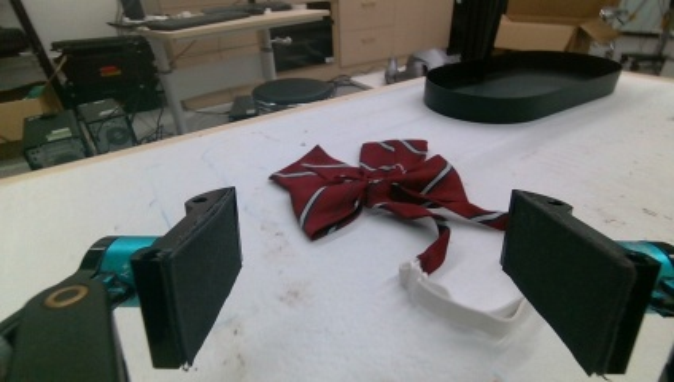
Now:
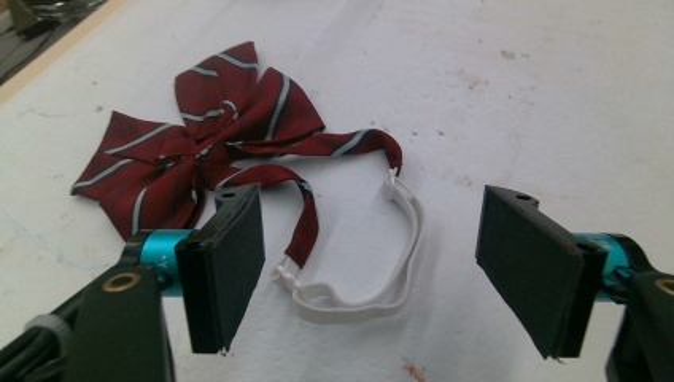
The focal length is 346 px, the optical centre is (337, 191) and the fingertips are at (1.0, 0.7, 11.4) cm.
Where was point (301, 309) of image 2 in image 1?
[420, 292]
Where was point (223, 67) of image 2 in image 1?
[400, 147]
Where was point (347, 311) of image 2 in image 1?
[460, 306]
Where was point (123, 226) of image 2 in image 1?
[298, 205]
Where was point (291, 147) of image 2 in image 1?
[440, 203]
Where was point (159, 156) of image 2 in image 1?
[340, 175]
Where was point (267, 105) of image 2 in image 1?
[430, 173]
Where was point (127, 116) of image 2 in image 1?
[324, 152]
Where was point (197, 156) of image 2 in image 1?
[369, 182]
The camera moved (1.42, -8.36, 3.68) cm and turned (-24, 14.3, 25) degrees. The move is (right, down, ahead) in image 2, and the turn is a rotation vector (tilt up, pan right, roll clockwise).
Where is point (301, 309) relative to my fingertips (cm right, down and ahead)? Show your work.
Same point in image 1: (420, 292)
Lens distortion: small
Corrected for the turn = (420, 292) rotated by (24, -14.3, -25) degrees = (335, 123)
Disparity in y = 123 - 309 = -186 px
Pixels from centre = 123 - 191 = -68 px
Depth = (focal length * move down - pixels from centre * move ahead) / disparity = (346 * (-8.36) - (-68) * 3.68) / (-186) = (-2892.56 - (-250.24)) / (-186) = -2642.32 / (-186) = 14.2 cm
Right of the camera = (x - centre x) * depth / focal length = (301 - 337) * 14.2 / 346 = -1.5 cm
Down from the camera = (y - centre y) * depth / focal length = (309 - 191) * 14.2 / 346 = 4.8 cm
Offset = (right, down, depth) - fingertips = (-1.5, 4.8, 14.2) - (1.0, 0.7, 11.4) = (-2.5, 4.1, 2.8) cm
If I closed now, would that point be between the fingertips? no
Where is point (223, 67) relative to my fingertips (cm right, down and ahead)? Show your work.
Same point in image 1: (400, 147)
Lens distortion: small
Corrected for the turn = (400, 147) rotated by (24, -14.3, -25) degrees = (254, -21)
Disparity in y = -21 - 67 = -88 px
Pixels from centre = -21 - 191 = -212 px
Depth = (focal length * move down - pixels from centre * move ahead) / disparity = (346 * (-8.36) - (-212) * 3.68) / (-88) = (-2892.56 - (-780.16)) / (-88) = -2112.4 / (-88) = 24.0 cm
Right of the camera = (x - centre x) * depth / focal length = (223 - 337) * 24.0 / 346 = -7.9 cm
Down from the camera = (y - centre y) * depth / focal length = (67 - 191) * 24.0 / 346 = -8.6 cm
Offset = (right, down, depth) - fingertips = (-7.9, -8.6, 24.0) - (1.0, 0.7, 11.4) = (-8.9, -9.3, 12.6) cm
If I closed now, would that point be between the fingertips? no
